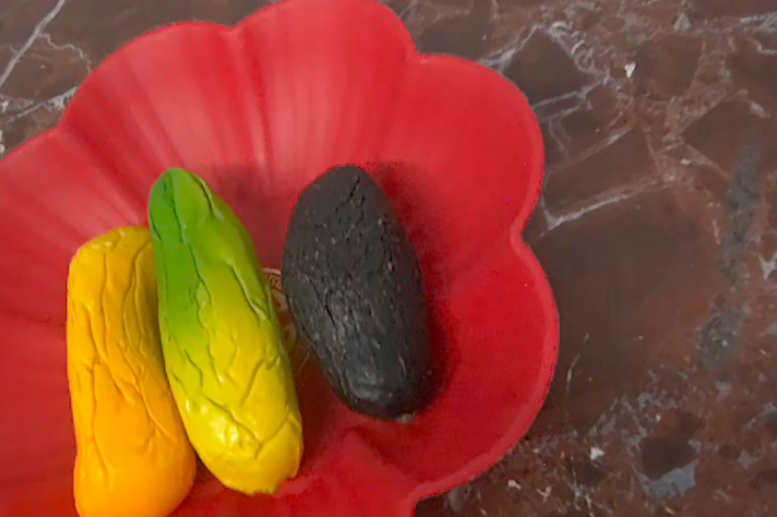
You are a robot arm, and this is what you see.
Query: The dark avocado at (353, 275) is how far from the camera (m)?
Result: 0.253 m.
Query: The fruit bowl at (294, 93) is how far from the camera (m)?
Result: 0.323 m.
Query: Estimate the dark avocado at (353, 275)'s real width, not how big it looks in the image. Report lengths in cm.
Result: 4.7 cm.
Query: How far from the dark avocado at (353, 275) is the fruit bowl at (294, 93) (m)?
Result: 0.110 m.
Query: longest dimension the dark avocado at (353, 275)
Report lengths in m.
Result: 0.089 m.
